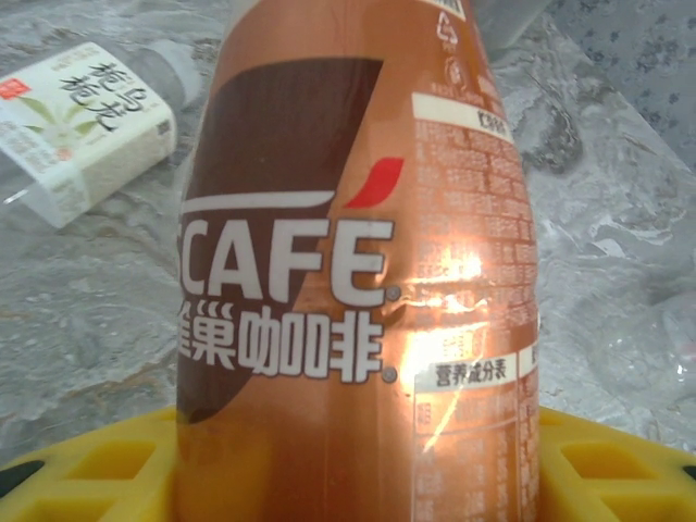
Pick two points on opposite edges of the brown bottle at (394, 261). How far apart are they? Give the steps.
True size ≈ 4.9 cm
Opposite edges: (182, 261), (535, 261)
Size in the image = 535 − 182 = 353 px
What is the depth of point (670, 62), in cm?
53.5
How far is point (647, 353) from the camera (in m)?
0.346
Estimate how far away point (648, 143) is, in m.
0.503
